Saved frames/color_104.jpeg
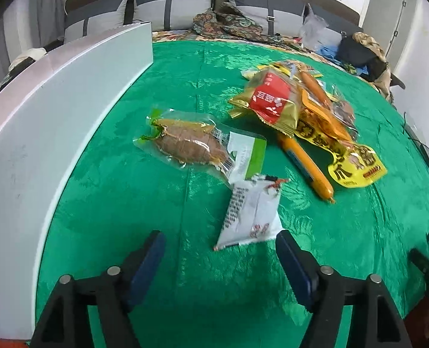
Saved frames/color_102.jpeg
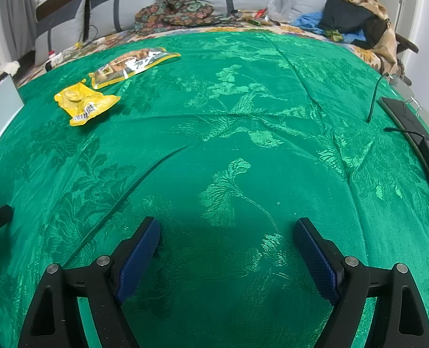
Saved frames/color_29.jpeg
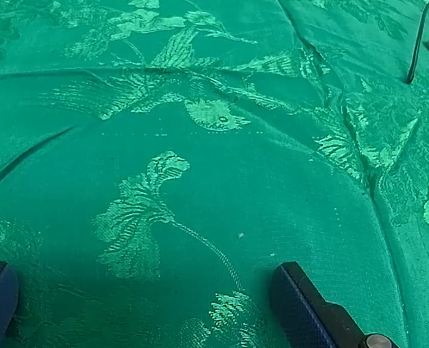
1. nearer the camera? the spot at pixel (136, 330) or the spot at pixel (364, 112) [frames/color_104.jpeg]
the spot at pixel (136, 330)
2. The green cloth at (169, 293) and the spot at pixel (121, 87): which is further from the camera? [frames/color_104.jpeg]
the spot at pixel (121, 87)
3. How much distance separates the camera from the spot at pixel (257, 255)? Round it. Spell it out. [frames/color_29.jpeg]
thirteen centimetres
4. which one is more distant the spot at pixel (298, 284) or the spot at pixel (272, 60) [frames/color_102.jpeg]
the spot at pixel (272, 60)
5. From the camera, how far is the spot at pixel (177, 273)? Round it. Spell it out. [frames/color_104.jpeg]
twelve centimetres
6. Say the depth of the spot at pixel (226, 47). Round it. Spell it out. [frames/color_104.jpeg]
forty-four centimetres
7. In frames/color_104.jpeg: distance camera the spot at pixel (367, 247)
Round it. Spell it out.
thirteen centimetres
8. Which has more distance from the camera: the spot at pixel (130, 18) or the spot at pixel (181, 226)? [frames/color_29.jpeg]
the spot at pixel (130, 18)
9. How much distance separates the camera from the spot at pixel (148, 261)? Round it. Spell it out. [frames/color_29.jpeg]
twelve centimetres
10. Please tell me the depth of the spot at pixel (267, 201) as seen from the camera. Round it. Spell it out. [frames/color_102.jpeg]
thirteen centimetres
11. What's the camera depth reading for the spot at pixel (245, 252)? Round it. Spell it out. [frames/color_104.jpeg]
thirteen centimetres
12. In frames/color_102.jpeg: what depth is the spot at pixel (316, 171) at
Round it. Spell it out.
fourteen centimetres
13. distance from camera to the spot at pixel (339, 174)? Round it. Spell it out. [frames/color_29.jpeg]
sixteen centimetres
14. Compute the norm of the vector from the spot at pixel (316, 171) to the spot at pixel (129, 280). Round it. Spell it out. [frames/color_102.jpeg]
fourteen centimetres
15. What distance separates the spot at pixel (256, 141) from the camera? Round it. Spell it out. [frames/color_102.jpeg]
sixteen centimetres
